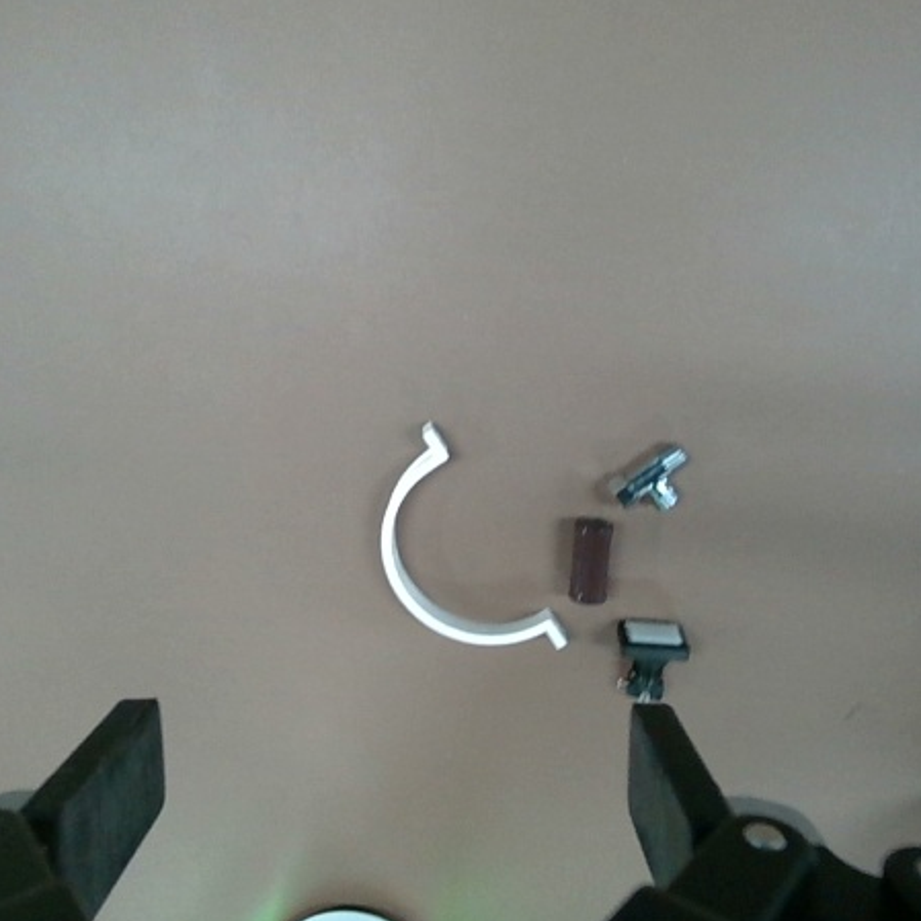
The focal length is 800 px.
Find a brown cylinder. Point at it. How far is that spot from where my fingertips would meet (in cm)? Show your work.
Where the fingertips would meet: pixel (395, 748), depth ≈ 16.4 cm
Brown cylinder: pixel (591, 542), depth ≈ 59.0 cm
Ahead = object depth − fingertip depth = 59.0 − 16.4 = 42.6 cm
Right of the fingertips ≈ 11.9 cm
Down from the fingertips ≈ 0.8 cm
Straight-line distance = √(ahead² + right² + down²) = √(42.6² + 11.9² + 0.8²) = 44.2 cm
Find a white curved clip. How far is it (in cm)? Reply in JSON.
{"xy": [542, 624], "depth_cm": 61.0}
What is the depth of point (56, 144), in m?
0.573
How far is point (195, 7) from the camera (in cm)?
54.8
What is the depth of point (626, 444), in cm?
59.7
